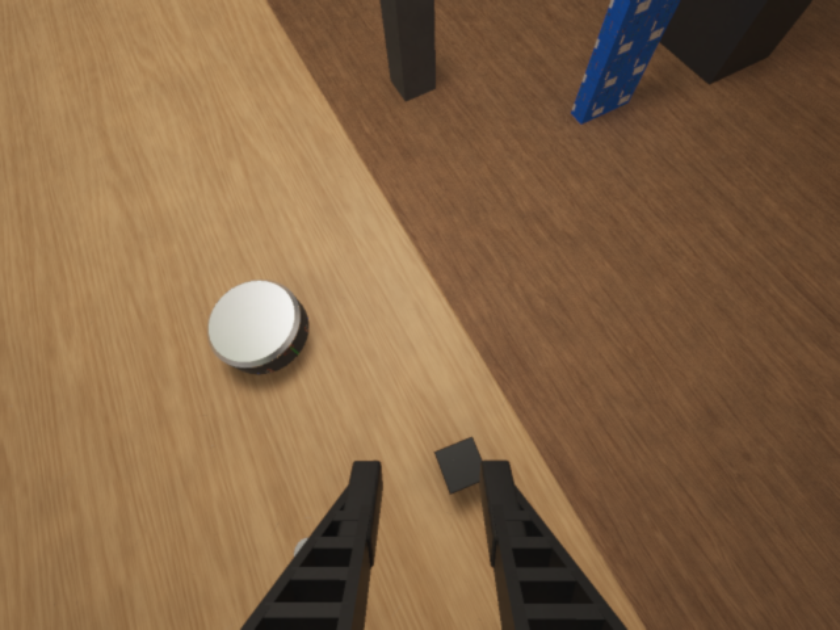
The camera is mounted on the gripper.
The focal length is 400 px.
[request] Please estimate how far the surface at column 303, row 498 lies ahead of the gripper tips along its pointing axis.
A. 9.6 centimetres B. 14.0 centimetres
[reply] B.
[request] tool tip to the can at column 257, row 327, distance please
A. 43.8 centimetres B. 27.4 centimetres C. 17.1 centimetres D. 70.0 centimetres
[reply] B.
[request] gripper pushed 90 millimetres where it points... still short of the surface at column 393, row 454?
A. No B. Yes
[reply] B.
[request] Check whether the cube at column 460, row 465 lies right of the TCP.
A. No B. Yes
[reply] B.
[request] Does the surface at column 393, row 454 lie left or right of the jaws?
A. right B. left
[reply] B.
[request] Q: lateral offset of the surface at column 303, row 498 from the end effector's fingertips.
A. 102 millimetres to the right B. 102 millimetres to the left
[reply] B.
